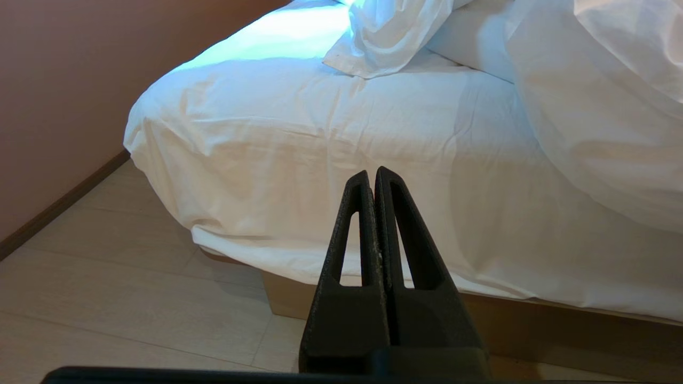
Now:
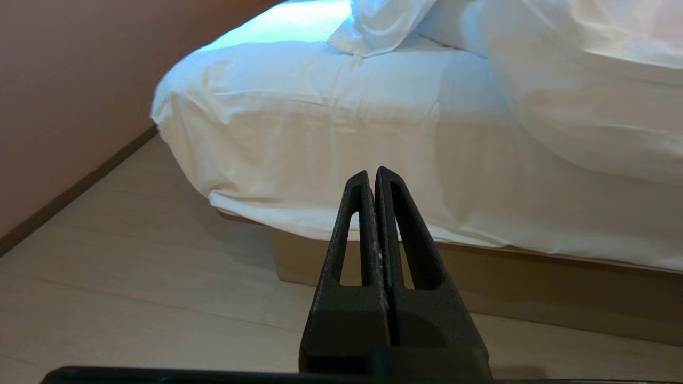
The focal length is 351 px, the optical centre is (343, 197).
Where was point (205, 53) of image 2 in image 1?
[184, 72]
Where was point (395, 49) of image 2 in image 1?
[401, 69]
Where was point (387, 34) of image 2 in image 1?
[393, 53]
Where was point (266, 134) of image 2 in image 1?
[253, 167]
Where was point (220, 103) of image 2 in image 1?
[200, 131]
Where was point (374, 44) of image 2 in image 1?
[378, 63]
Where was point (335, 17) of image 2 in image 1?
[333, 29]
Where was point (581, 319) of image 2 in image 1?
[607, 366]
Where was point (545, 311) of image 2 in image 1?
[566, 356]
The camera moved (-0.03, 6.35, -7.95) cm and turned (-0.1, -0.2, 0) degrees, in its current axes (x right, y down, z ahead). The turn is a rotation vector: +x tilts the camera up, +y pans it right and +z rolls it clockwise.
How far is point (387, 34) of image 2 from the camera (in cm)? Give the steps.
In image 1: (393, 53)
Lens distortion: small
Corrected for the turn = (393, 53) rotated by (0.1, 0.2, 0) degrees = (394, 52)
Disparity in y = 52 - 34 = 18 px
Pixels from centre = 52 - 197 = -145 px
Depth = (focal length * move down - pixels from centre * move ahead) / disparity = (351 * 6.35 - (-145) * (-7.95)) / 18 = (2228.85 - 1152.75) / 18 = 1076.1 / 18 = 59.8 cm
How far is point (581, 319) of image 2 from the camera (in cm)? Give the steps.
In image 1: (607, 366)
Lens distortion: small
Corrected for the turn = (607, 366) rotated by (0.1, 0.2, 0) degrees = (609, 366)
Disparity in y = 366 - 319 = 47 px
Pixels from centre = 366 - 197 = 169 px
Depth = (focal length * move down - pixels from centre * move ahead) / disparity = (351 * 6.35 - 169 * (-7.95)) / 47 = (2228.85 - (-1343.55)) / 47 = 3572.4 / 47 = 76.0 cm
